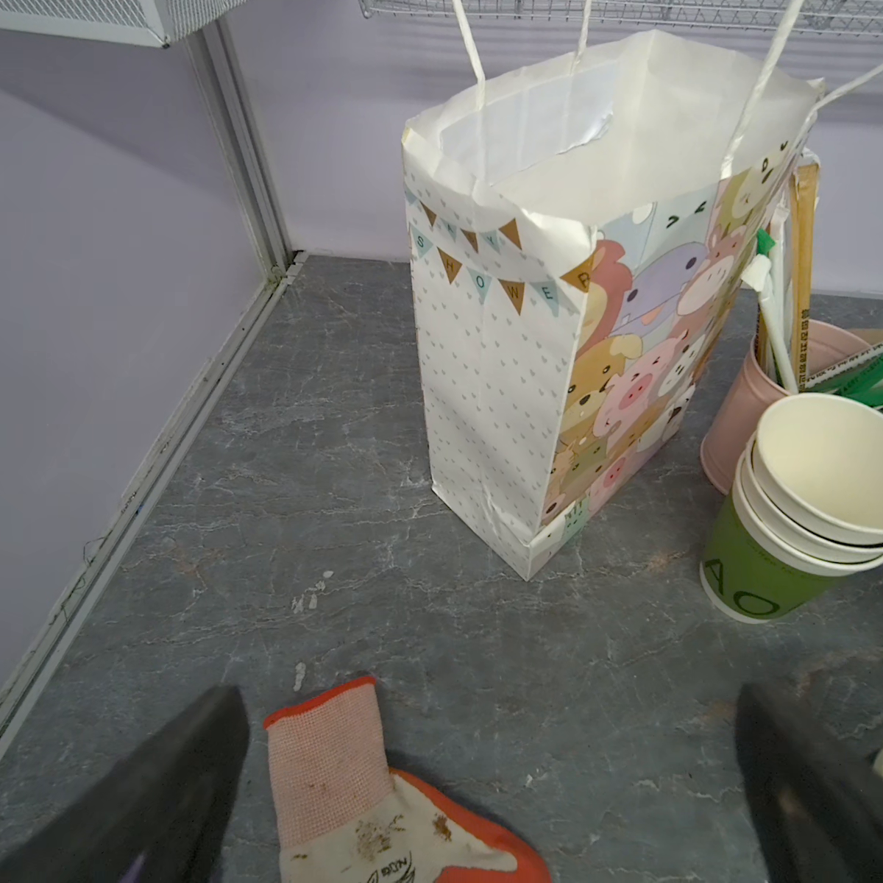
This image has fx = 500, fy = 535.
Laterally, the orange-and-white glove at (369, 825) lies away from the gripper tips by 5.8 cm left.
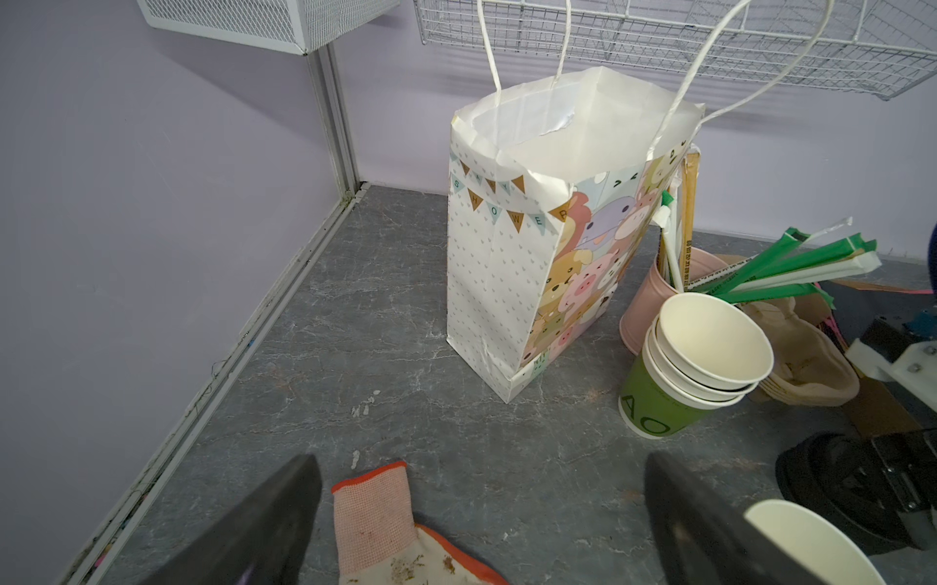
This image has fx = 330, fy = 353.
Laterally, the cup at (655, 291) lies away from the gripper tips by 21.0 cm right.
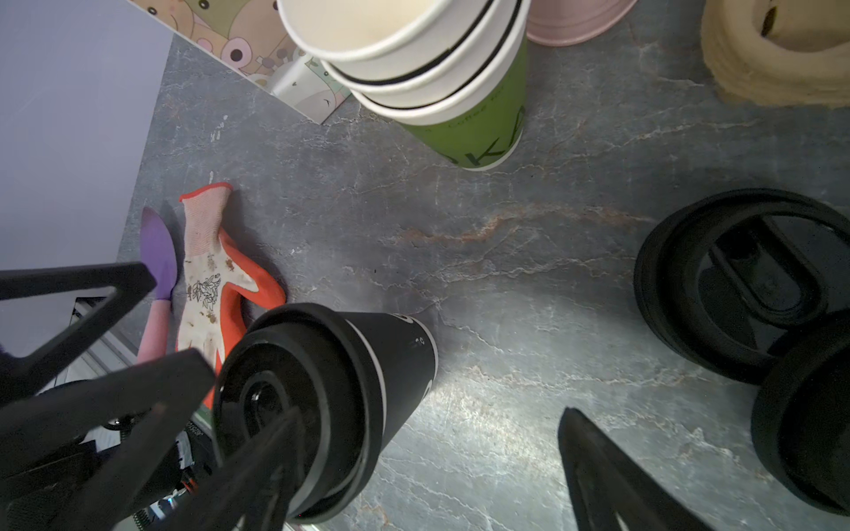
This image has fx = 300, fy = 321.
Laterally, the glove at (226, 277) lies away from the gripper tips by 19.9 cm left.
